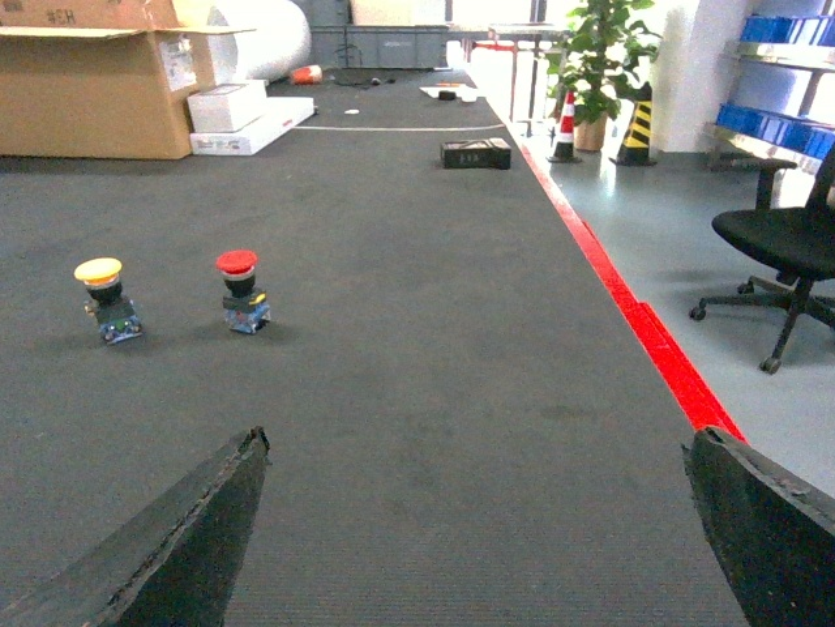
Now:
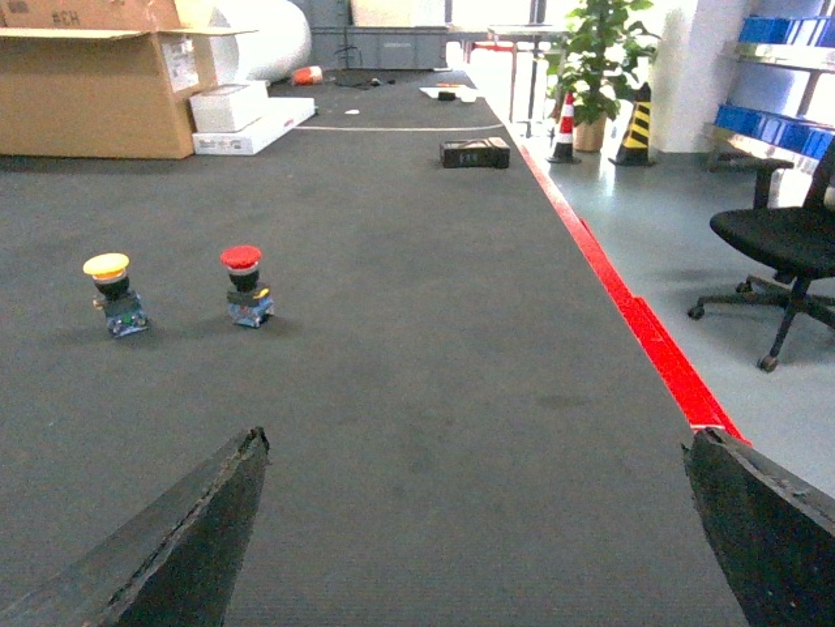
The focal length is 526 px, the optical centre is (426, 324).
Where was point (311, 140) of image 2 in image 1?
[310, 140]
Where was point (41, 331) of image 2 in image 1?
[32, 337]
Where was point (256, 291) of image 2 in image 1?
[252, 297]
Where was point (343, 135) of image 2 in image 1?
[343, 135]
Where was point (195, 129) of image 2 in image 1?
[192, 130]
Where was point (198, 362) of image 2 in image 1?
[193, 370]
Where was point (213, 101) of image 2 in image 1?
[211, 101]
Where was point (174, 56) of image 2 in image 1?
[171, 55]
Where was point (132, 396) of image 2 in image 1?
[124, 405]
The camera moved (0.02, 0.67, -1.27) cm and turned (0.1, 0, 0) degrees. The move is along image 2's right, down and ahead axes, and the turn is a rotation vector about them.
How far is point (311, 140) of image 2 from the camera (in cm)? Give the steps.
In image 1: (310, 140)
Lens distortion: small
With the camera's turn undone = (310, 140) rotated by (-0.1, 0, 0) degrees = (310, 141)
Shift in x = 310 − 311 = -1 px, too small to triangulate
Depth ≈ 134.1 cm
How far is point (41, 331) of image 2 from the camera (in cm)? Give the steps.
In image 1: (32, 337)
Lens distortion: small
With the camera's turn undone = (32, 337) rotated by (-0.1, 0, 0) degrees = (32, 338)
Shift in x = 32 − 41 = -9 px, too small to triangulate
Depth ≈ 54.7 cm
